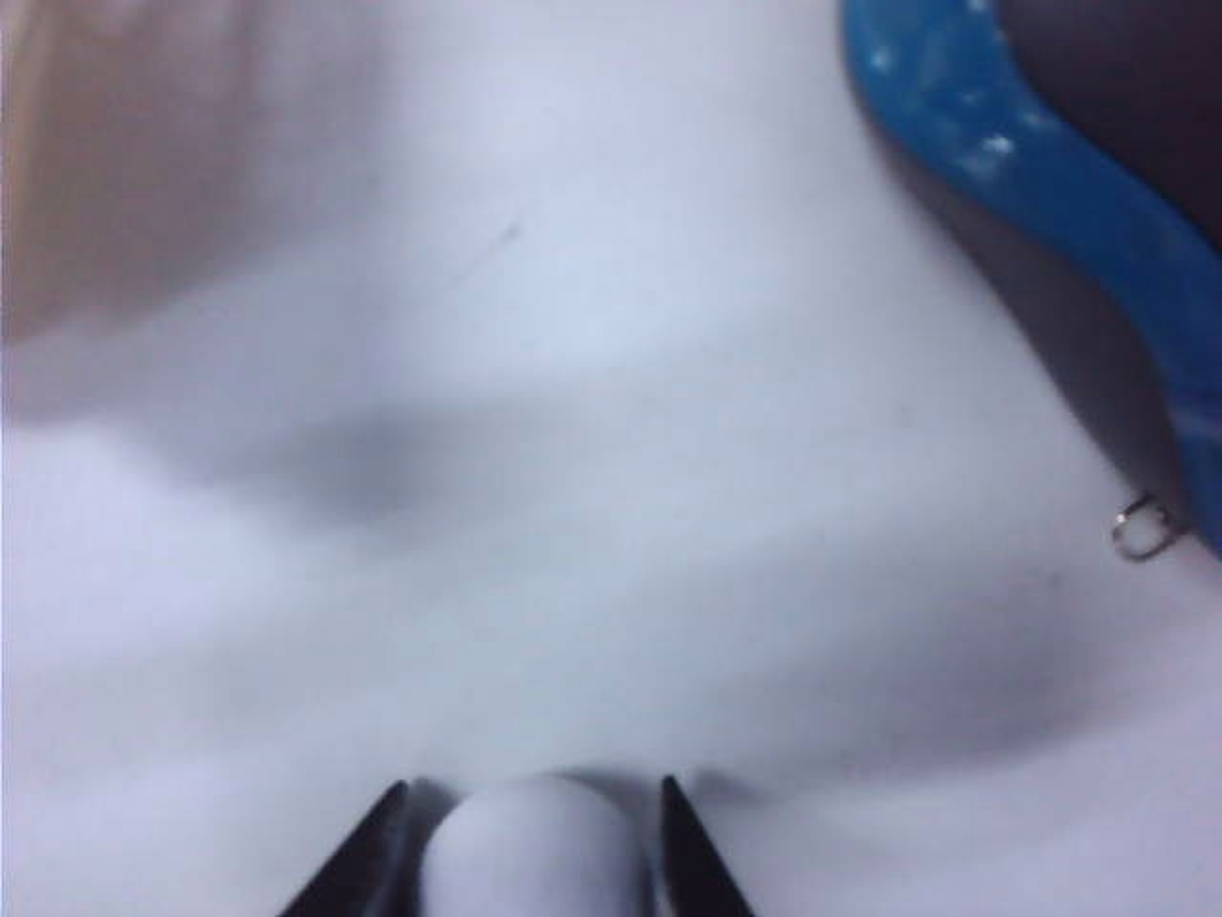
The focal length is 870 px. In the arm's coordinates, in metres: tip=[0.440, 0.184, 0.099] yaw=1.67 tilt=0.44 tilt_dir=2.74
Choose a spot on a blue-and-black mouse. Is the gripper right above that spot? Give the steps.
Blue-and-black mouse: pixel (1054, 125)
Going straight down, the gripper lands at: (540, 793)
Offset right in the picture ≈ 0.038 m
Offset up in the picture ≈ 0.068 m
Picture right, in the arm's axes = (cos(yaw), sin(yaw)) = (cos(1.67), sin(1.67)) = (-0.099, 0.995)
Picture up, in the arm's axes = (-sin(yaw), cos(yaw)) = (-0.995, -0.099)
Move = offset right × picture right + offset up × picture up = 0.038 × (-0.099, 0.995) + 0.068 × (-0.995, -0.099) = (-0.071, 0.031) m
Goal = tip + move = (0.440, 0.184) + (-0.071, 0.031) = (0.369, 0.215) m
Distance to move = √((-0.071)² + 0.031²) = 0.077 m
Lined up (within 0.02 m)? 0.077 ≥ 0.02, so no
